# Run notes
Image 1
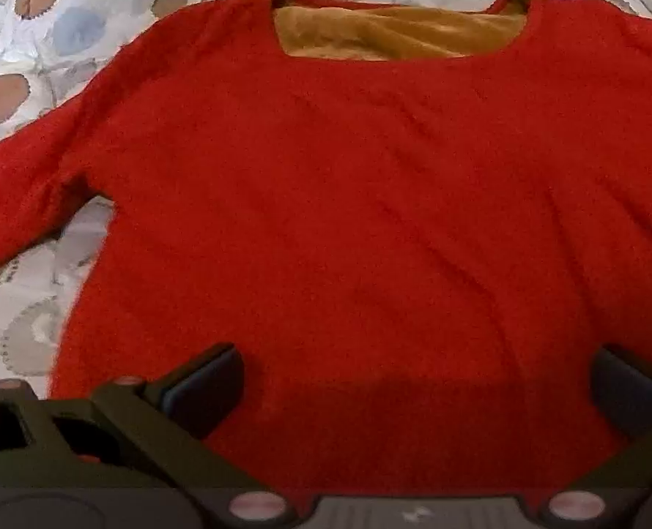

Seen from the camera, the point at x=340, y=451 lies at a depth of 0.14 metres.
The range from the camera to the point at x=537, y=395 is 0.14 metres.
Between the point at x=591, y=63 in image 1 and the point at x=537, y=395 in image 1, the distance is 0.23 metres.
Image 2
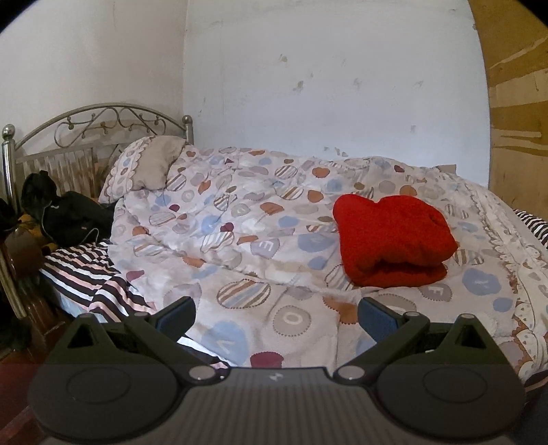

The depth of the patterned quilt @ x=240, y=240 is 0.55 metres.
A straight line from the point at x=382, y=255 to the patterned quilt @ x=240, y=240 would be 0.32 metres long.
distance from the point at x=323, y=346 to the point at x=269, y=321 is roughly 0.08 metres
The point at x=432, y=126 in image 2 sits 1.33 metres from the camera.
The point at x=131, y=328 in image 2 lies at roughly 0.08 metres from the camera.
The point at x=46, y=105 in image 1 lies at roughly 0.37 metres from the camera.
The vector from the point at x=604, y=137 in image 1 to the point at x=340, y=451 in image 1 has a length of 0.18 metres.
